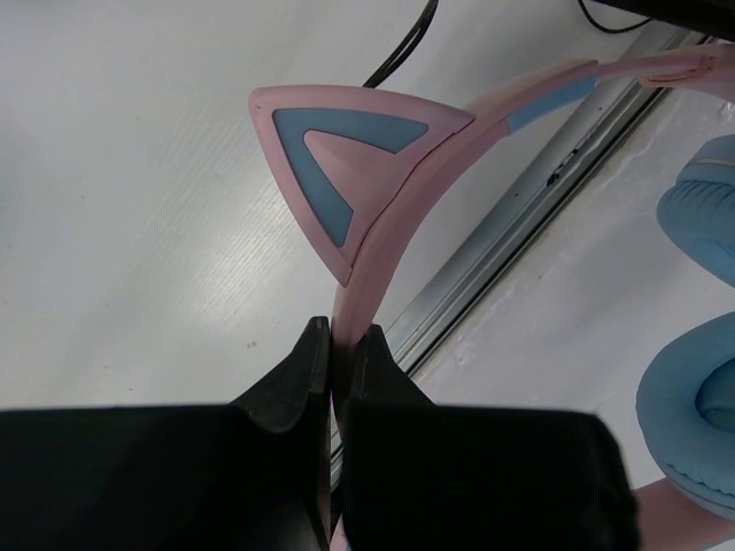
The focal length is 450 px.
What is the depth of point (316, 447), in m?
0.076
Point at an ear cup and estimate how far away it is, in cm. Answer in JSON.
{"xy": [695, 212], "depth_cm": 14.3}
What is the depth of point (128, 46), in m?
0.326
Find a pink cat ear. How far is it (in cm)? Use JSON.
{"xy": [342, 146], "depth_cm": 10.8}
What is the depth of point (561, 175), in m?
0.355
